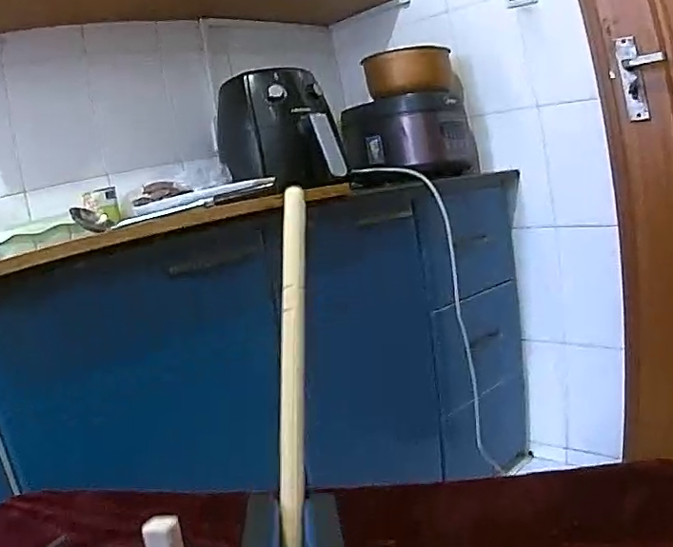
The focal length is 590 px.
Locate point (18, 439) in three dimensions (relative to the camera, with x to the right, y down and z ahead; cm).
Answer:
(-40.0, 20.1, 63.6)

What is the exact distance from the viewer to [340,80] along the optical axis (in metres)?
1.742

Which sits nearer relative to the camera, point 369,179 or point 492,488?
point 492,488

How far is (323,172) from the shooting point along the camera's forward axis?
3.847 feet

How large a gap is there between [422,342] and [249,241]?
1.542 ft

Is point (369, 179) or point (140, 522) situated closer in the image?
point (140, 522)

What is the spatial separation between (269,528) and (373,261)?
39.05 inches

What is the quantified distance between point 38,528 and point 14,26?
1110mm

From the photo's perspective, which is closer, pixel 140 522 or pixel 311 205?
pixel 140 522

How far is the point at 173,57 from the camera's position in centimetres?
135.2

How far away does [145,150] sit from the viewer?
130.2 centimetres

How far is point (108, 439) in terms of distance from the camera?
723mm

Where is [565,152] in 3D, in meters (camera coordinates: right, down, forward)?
(0.552, -0.303, 1.317)

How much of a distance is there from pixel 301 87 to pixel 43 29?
0.604m

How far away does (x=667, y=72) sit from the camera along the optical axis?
101.6 centimetres

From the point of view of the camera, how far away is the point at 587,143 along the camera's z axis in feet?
4.166

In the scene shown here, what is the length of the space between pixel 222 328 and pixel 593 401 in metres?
1.029

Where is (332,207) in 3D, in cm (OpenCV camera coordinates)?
(-0.6, -11.4, 101.2)

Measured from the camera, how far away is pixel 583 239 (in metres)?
1.332

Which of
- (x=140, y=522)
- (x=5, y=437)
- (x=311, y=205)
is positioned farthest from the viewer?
(x=311, y=205)

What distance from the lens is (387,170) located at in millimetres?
1249

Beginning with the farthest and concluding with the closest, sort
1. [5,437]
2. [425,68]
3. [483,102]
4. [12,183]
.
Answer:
[483,102] → [425,68] → [12,183] → [5,437]

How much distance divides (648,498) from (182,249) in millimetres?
670
